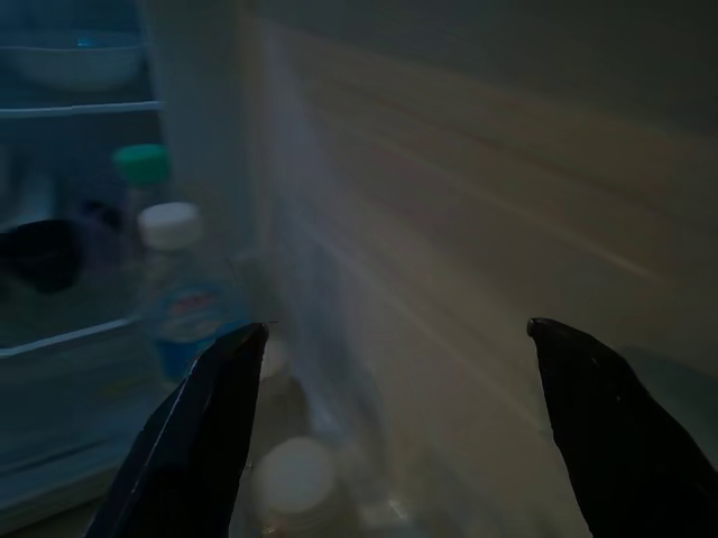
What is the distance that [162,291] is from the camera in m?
0.256

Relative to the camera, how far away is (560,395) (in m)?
0.093

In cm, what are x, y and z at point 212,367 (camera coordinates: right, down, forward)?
(-2.7, 1.9, 8.1)

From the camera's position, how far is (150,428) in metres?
0.070

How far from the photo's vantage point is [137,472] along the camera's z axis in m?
0.064

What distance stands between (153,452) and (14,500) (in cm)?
55.3

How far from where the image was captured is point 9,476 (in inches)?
17.56

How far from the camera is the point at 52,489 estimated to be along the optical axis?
18.87 inches

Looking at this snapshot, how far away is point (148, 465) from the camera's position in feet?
0.210

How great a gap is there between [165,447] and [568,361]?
75 mm

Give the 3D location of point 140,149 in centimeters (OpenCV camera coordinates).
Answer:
(-14.5, -7.5, 29.6)

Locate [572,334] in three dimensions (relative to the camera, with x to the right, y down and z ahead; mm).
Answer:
(44, 15, 93)

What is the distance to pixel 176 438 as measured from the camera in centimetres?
6.7

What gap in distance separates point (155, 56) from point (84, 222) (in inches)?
12.17

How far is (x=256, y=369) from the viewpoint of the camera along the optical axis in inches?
3.86

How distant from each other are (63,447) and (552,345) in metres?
0.528
